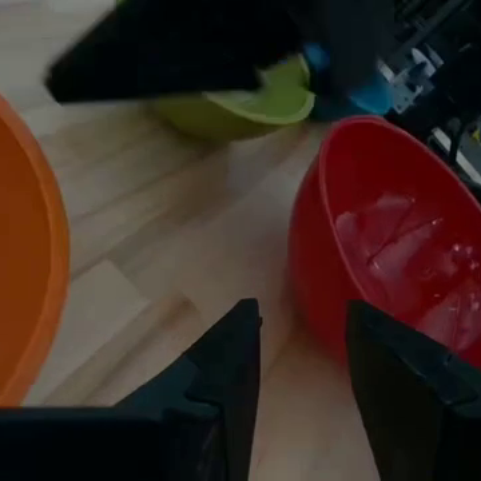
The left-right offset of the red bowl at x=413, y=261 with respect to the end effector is 12.6 centimetres right.
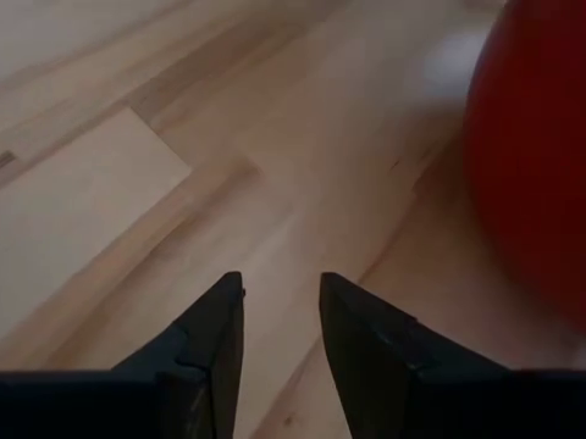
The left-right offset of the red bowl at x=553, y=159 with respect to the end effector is 10.2 centimetres right.
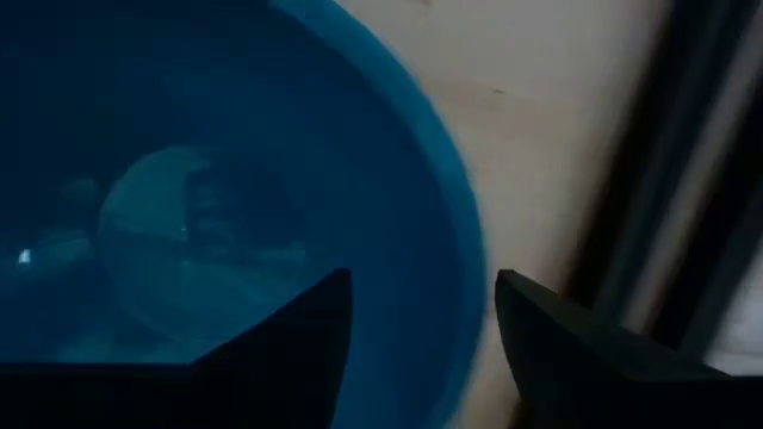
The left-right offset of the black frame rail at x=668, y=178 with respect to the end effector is 12.1 centimetres right.
